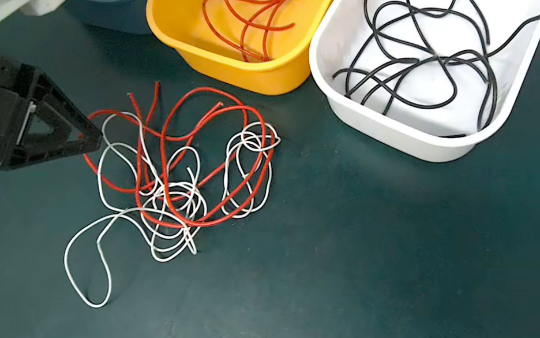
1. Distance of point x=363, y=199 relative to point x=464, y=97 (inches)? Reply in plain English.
About 5.2 inches apart.
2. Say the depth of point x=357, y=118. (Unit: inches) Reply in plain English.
Somewhere near 12.1 inches.
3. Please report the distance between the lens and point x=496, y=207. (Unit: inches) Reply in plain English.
Point x=496, y=207 sits about 12.1 inches away.
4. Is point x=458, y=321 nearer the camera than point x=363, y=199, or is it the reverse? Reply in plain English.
Point x=458, y=321 is nearer the lens.
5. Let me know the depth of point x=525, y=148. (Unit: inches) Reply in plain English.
That's 12.5 inches.
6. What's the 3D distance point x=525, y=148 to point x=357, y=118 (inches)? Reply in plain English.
It's about 6.1 inches.
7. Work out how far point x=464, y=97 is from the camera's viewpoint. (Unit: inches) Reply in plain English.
Close to 13.5 inches.
